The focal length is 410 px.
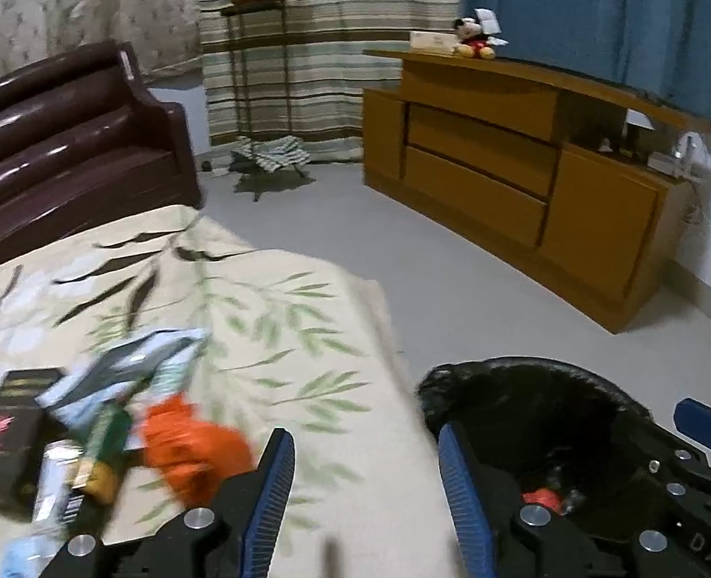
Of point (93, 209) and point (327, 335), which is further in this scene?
point (93, 209)

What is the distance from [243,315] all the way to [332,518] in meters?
0.15

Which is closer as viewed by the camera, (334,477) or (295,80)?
(334,477)

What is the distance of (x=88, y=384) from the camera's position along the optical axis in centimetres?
18.2

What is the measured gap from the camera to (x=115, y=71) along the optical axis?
66.67 inches

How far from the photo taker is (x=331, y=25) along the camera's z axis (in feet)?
5.90

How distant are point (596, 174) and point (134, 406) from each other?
115.3 centimetres

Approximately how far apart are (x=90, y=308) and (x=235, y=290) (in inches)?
4.91

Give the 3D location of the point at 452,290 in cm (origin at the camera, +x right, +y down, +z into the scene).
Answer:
(30.6, 0.1, 128.1)

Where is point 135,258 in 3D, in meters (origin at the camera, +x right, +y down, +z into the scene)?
(-0.212, -0.034, 0.358)

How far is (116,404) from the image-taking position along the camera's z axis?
0.18 metres

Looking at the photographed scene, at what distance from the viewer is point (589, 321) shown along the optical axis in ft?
3.74

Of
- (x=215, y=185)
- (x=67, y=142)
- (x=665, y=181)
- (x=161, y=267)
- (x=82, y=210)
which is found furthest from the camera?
(x=215, y=185)

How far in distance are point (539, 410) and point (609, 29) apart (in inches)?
60.84

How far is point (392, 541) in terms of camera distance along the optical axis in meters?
0.14

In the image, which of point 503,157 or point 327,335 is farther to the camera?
point 503,157

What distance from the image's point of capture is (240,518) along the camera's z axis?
7.5 cm

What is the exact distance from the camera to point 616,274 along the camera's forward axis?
3.320 feet

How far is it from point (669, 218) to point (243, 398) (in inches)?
48.05

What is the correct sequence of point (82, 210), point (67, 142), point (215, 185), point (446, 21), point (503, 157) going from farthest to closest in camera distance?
point (215, 185) → point (446, 21) → point (67, 142) → point (82, 210) → point (503, 157)

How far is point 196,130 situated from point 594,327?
2.25 metres

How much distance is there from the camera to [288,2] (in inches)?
67.35

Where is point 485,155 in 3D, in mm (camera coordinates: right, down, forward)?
(429, -457, 1288)
